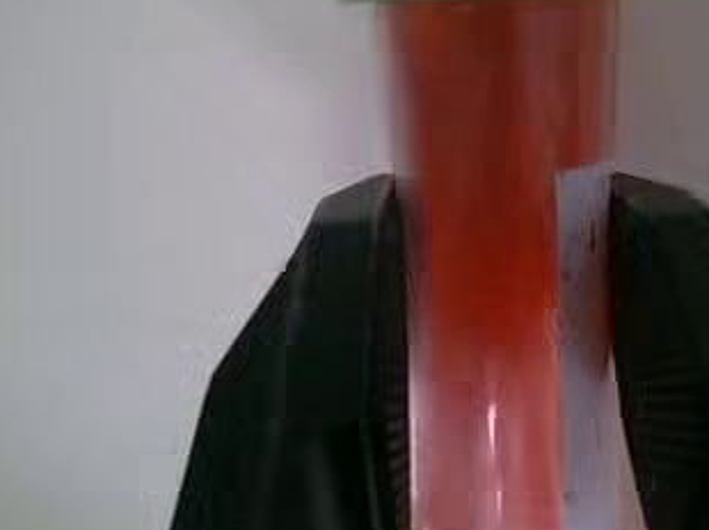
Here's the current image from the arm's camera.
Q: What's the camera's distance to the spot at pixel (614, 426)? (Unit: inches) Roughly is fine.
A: 4
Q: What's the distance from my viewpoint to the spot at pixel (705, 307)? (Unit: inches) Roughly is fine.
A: 3
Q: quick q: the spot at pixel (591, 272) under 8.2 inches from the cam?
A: Yes
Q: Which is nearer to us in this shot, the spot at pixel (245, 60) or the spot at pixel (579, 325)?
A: spot at pixel (579, 325)
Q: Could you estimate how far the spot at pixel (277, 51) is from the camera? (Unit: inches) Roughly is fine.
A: 5
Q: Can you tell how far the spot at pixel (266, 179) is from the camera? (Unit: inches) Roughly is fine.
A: 5
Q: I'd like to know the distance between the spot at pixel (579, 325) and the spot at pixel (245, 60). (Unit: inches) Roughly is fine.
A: 2
